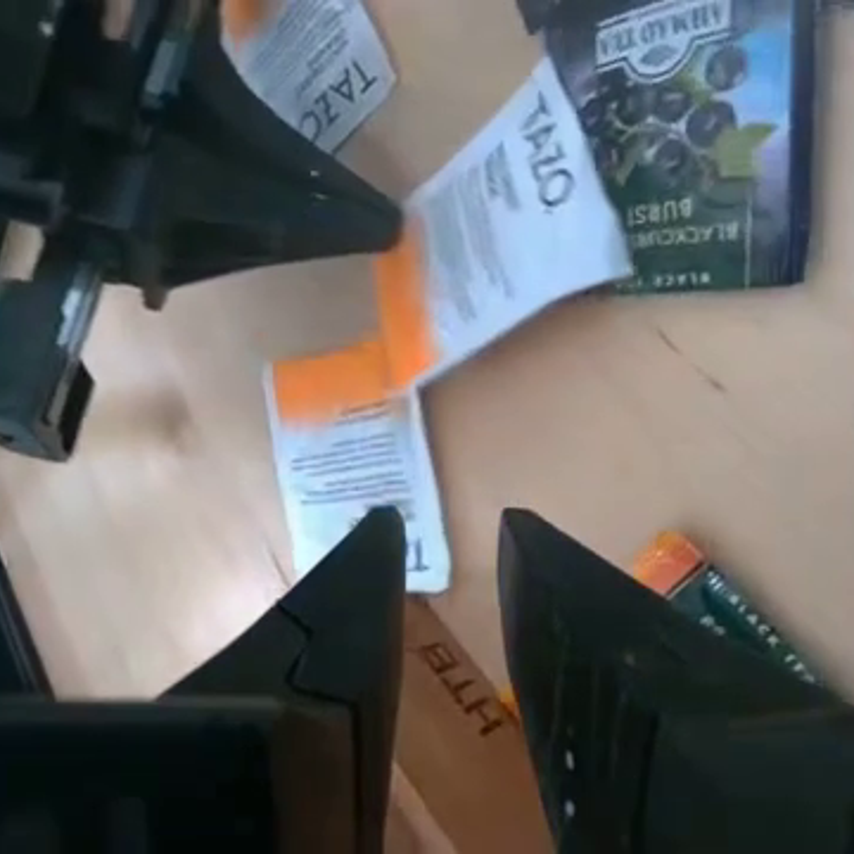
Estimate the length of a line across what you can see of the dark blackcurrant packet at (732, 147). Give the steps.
Actual span ~ 4.9 cm
Edges: (591, 147), (810, 147)
Apparent span = 810 - 591 = 219 px
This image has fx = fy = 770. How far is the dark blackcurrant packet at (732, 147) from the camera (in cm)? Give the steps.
Depth = focal length * actual span / apparent span = 770 * 4.9 / 219 = 17.2 cm
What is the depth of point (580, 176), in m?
0.19
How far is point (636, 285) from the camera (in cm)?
18.6
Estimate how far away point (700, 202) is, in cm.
17.4
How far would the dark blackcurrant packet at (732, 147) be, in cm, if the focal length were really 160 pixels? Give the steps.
Depth = focal length * actual span / apparent span = 160 * 4.9 / 219 = 3.6 cm
